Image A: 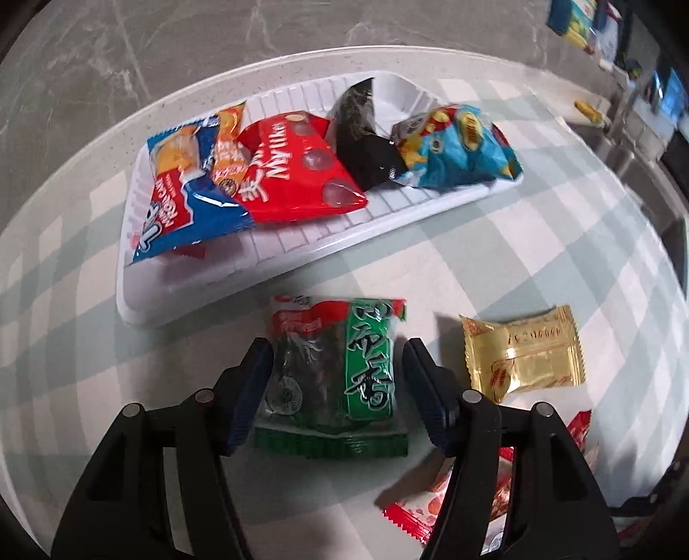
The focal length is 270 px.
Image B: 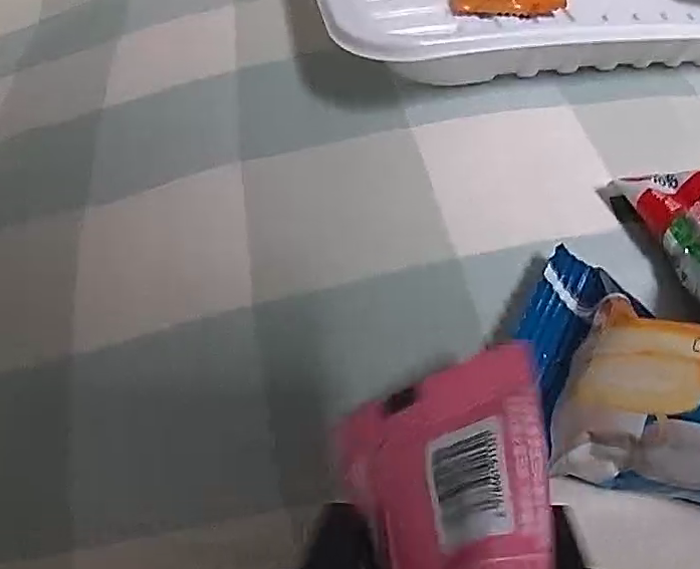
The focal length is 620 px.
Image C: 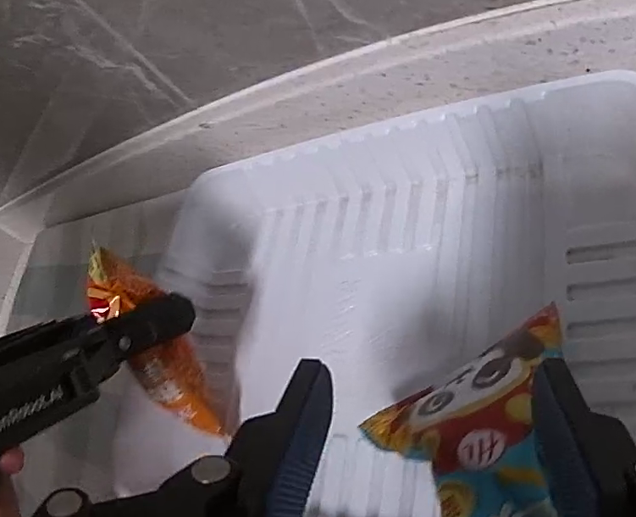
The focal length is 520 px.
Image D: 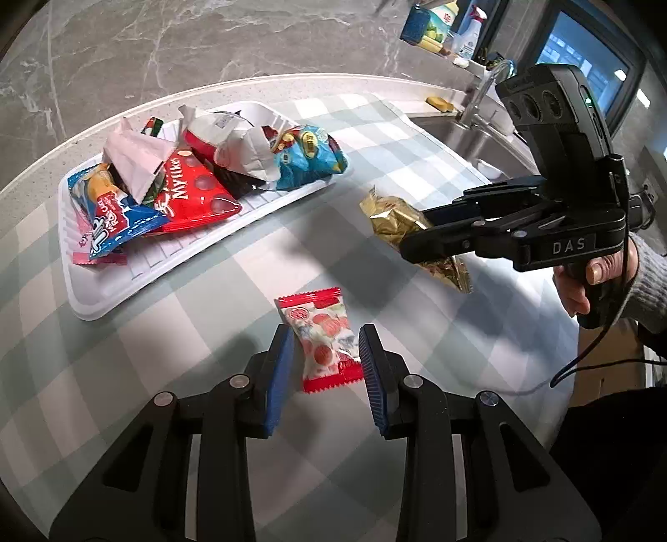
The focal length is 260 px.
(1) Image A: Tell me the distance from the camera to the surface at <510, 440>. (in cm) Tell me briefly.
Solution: 5.8 centimetres.
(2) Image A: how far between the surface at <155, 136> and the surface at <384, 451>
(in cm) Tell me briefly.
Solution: Roughly 26.7 centimetres in a straight line.
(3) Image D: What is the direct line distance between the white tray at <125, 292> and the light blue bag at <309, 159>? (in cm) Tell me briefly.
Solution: Around 22.0 centimetres, point to point.
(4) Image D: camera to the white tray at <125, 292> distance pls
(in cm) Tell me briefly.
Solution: 17.1 centimetres.
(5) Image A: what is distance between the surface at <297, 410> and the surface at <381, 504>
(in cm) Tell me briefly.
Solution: Straight line: 6.2 centimetres.
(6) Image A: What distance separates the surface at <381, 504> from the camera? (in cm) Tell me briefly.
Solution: It's 8.9 centimetres away.
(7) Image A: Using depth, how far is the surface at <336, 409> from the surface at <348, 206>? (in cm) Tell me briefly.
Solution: The distance is about 10.7 centimetres.
